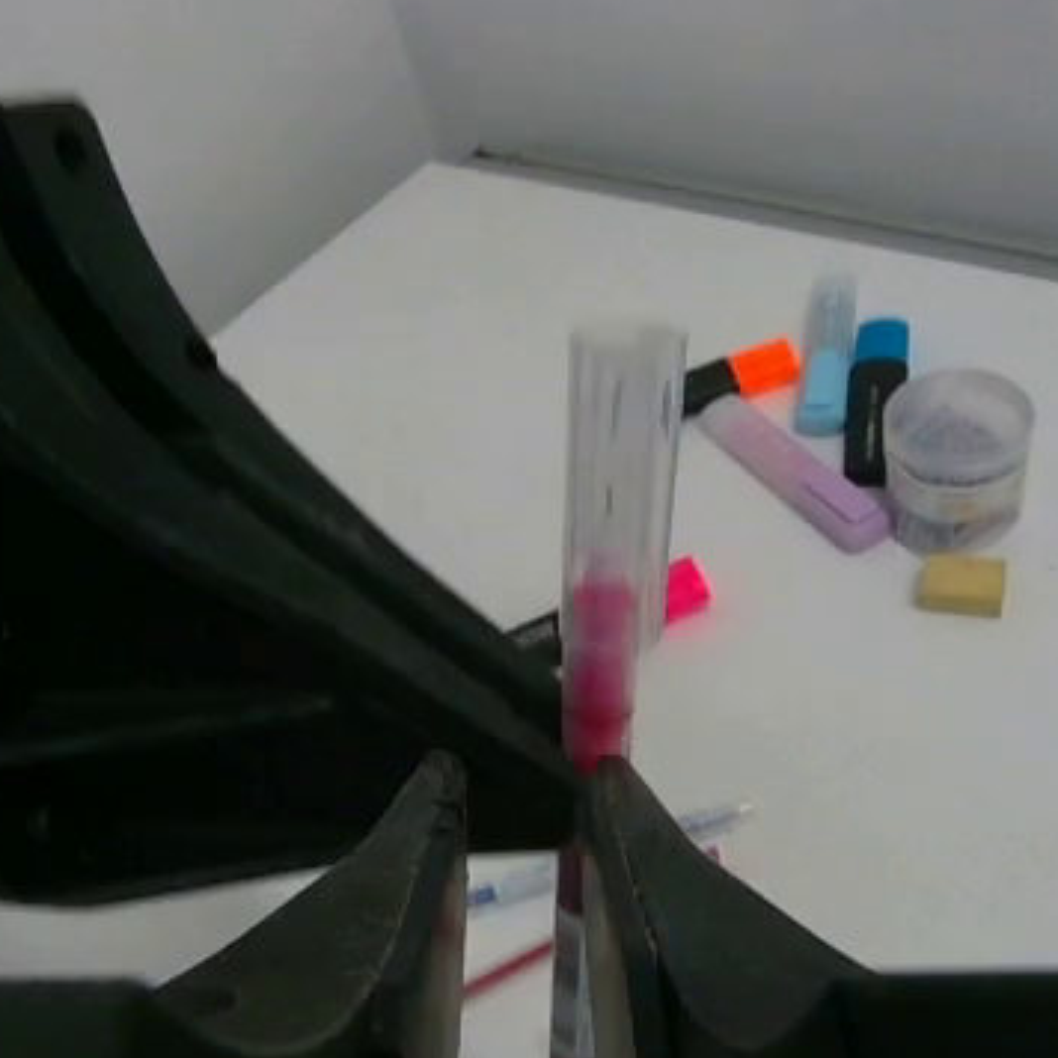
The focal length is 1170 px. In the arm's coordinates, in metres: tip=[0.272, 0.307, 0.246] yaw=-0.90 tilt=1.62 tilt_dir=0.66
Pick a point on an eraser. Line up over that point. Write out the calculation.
Eraser: pixel (958, 581)
Going straight down, the gripper lands at: (529, 796)
Offset right in the image ≈ 0.117 m
Offset up in the image ≈ 0.248 m
Image right, in the arm's axes = (cos(yaw), sin(yaw)) = (cos(-0.90), sin(-0.90)) = (0.622, -0.783)
Image up, in the arm's axes = (-sin(yaw), cos(yaw)) = (0.783, 0.622)
Move = offset right × image right + offset up × image up = 0.117 × (0.622, -0.783) + 0.248 × (0.783, 0.622) = (0.267, 0.063) m
New position = tip + move = (0.272, 0.307) + (0.267, 0.063) = (0.539, 0.370) m
Distance to move = √(0.267² + 0.063²) = 0.274 m
Lined up before moving (within 0.02 m)? 0.274 ≥ 0.02, so no
